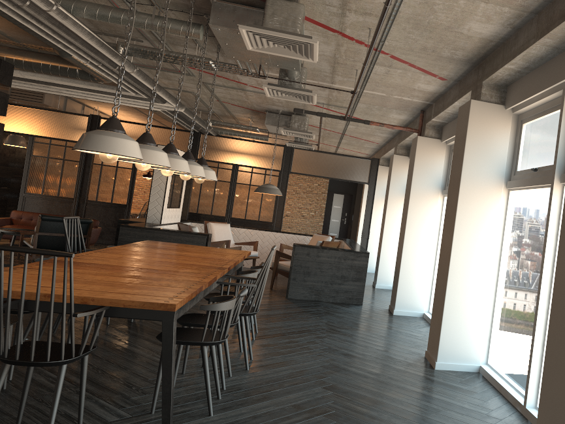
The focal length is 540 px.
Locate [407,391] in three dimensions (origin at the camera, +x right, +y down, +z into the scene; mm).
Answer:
(1015, 1485, 4414)

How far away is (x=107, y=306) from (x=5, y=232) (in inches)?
324

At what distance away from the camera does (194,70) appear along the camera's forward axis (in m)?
8.26

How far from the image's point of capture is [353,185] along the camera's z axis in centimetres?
2000

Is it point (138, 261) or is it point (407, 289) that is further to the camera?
point (407, 289)

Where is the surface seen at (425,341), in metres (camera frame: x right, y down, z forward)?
(1.66, 1.54, 6.28)

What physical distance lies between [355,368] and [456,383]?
936 mm

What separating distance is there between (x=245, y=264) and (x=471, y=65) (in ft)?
25.1

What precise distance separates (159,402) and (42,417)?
2.08 feet

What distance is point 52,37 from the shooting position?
247 inches

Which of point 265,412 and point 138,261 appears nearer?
point 265,412

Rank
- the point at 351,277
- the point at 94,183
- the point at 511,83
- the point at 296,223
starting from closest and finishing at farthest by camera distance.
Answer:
the point at 511,83
the point at 351,277
the point at 94,183
the point at 296,223

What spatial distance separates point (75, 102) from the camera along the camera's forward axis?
13.7 metres

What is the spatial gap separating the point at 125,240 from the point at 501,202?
557 cm

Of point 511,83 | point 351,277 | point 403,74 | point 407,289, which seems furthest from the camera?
point 351,277

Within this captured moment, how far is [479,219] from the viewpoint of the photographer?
5071mm

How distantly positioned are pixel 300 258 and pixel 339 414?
15.6 feet

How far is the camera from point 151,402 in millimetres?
3985

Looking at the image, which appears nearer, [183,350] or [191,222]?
[183,350]

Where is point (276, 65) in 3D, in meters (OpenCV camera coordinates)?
(-0.05, -1.56, 6.04)

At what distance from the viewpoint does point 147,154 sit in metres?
4.16

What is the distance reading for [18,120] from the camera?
13.0m

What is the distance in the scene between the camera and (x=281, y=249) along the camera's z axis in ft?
36.5
